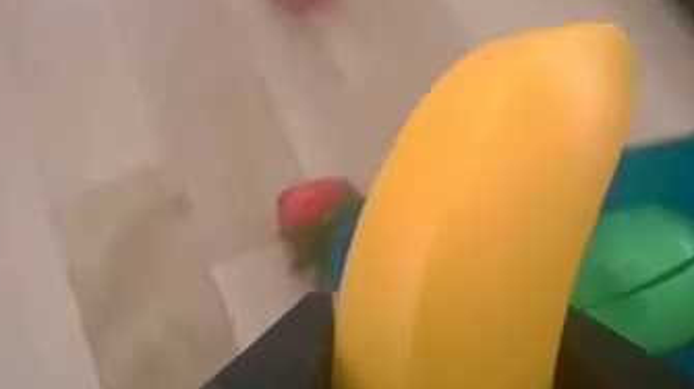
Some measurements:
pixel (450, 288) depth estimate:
7.8 cm
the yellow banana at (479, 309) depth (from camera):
7.8 cm
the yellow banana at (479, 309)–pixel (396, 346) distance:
1.1 cm
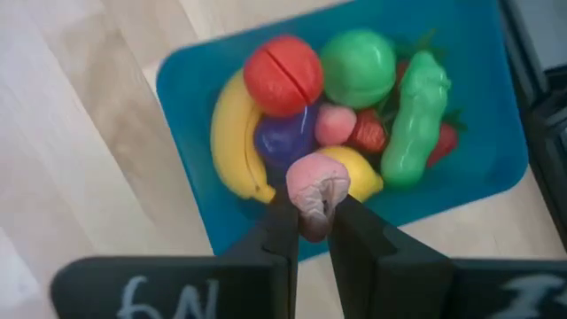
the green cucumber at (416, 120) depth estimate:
17.7 cm
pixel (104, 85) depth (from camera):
20.4 cm
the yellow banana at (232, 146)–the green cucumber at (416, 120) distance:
11.5 cm
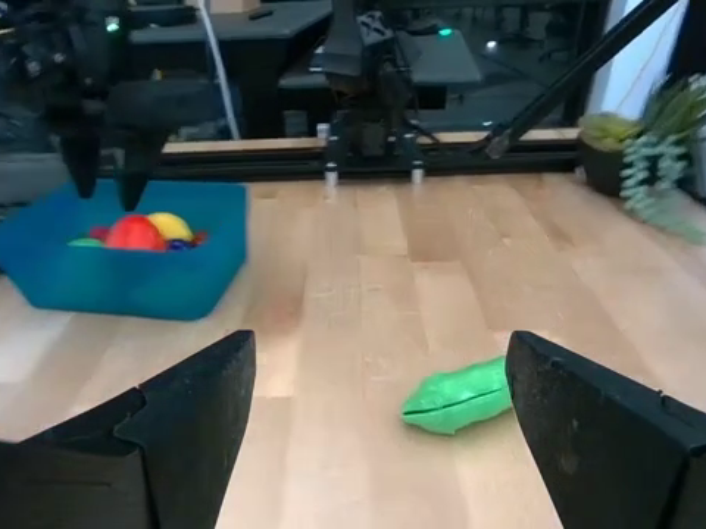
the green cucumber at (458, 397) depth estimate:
26.6 cm
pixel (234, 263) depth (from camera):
40.8 cm
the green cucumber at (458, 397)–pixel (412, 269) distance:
17.1 cm
